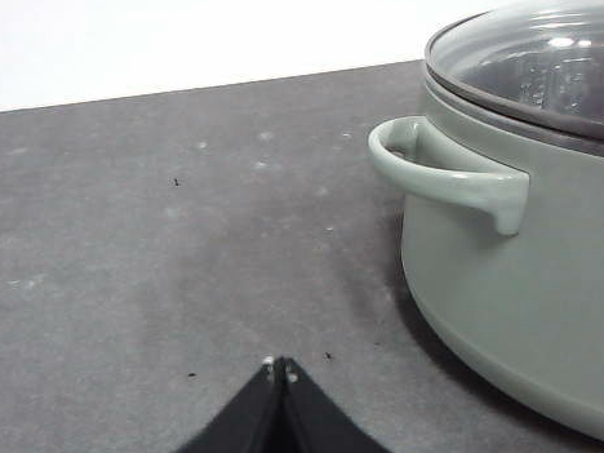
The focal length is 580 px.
The offset in depth of the spot at (x=281, y=149) relative to the spot at (x=402, y=146) is 11.7in.
Given the spot at (x=359, y=150) and the spot at (x=462, y=27), the farther one from the lens is the spot at (x=359, y=150).
The actual distance between the spot at (x=402, y=146) and the spot at (x=501, y=216) is close to 2.6in.
distance from the spot at (x=449, y=98) to the spot at (x=281, y=149) is roughly 13.0in
Going straight from the spot at (x=267, y=380) to the spot at (x=462, y=27) covers 10.3in.
The scene depth at the spot at (x=267, y=380) is 4.5in.
